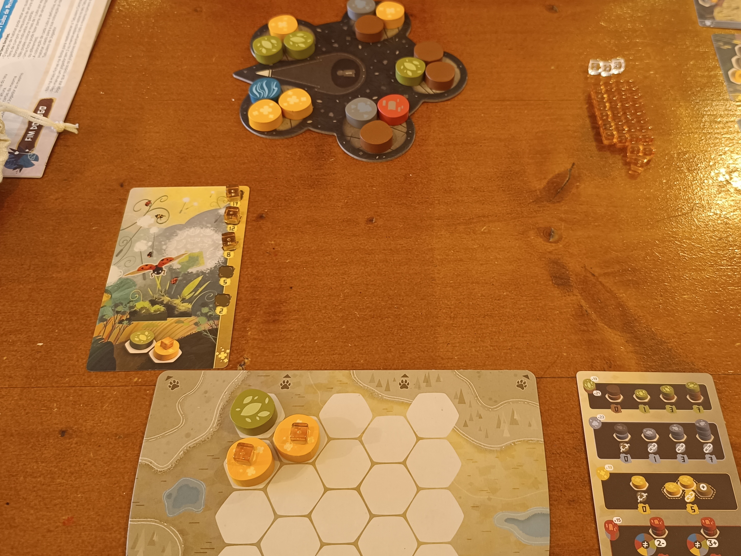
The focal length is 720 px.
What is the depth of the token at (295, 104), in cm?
46.7
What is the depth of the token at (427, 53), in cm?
49.7
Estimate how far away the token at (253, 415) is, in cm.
34.8
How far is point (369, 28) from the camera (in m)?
0.508
